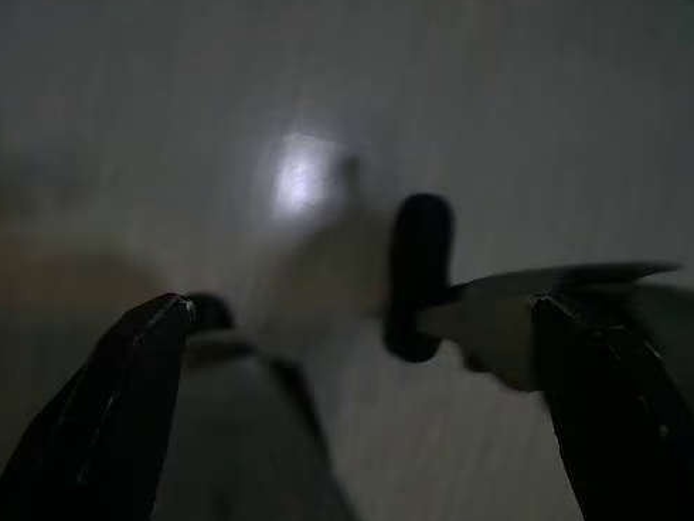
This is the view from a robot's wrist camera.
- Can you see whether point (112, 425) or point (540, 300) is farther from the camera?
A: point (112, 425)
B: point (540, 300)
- B: point (540, 300)
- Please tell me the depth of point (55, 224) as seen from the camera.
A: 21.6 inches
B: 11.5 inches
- A: 21.6 inches
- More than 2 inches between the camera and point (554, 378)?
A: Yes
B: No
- A: Yes
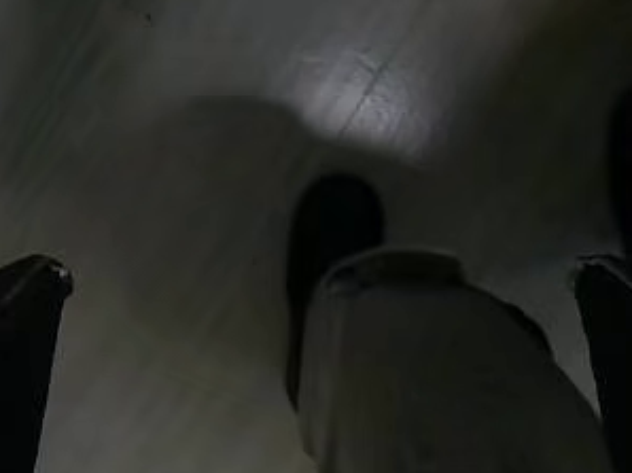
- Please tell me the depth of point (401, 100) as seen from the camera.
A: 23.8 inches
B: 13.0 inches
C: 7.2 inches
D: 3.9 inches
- A: 23.8 inches
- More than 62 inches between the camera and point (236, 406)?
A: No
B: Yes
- A: No
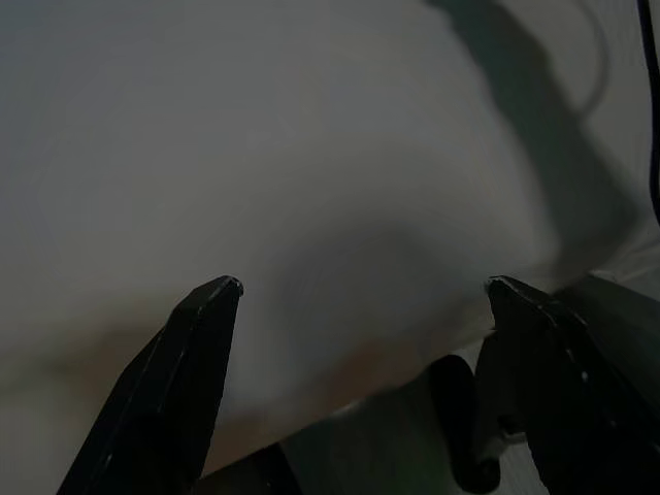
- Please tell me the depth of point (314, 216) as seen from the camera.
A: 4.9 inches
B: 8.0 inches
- B: 8.0 inches
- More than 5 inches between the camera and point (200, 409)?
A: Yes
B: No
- B: No
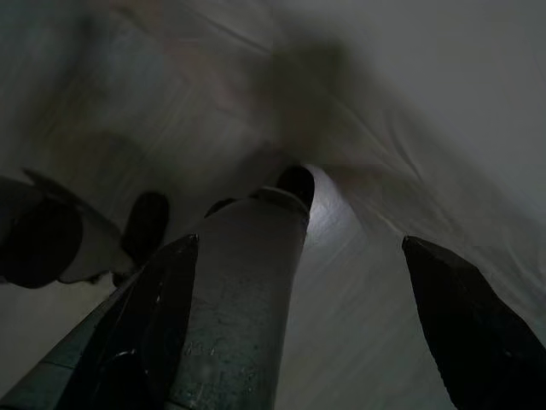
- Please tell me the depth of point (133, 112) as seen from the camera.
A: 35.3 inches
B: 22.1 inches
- B: 22.1 inches
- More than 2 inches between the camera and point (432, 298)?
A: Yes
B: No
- A: Yes
